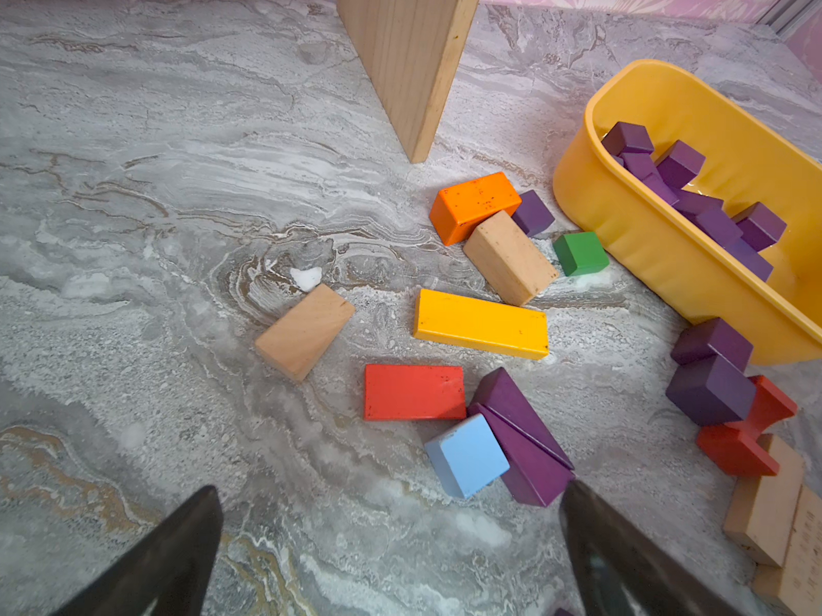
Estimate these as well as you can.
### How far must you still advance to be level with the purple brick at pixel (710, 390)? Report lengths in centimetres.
11.3 cm.

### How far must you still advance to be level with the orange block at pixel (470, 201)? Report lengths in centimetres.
19.1 cm.

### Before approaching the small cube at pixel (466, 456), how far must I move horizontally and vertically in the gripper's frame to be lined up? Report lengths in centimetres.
3.9 cm to the right / 6.1 cm down.

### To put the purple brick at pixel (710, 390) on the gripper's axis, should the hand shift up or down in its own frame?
Down.

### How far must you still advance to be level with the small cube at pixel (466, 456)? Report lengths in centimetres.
6.5 cm.

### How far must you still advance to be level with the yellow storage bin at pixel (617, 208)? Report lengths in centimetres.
19.3 cm.

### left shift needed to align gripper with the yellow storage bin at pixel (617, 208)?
No.

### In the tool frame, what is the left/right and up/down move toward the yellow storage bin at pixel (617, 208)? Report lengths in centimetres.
16.5 cm to the right / 3.1 cm up.

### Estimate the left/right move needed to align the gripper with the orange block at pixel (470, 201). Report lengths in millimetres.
56 mm to the right.

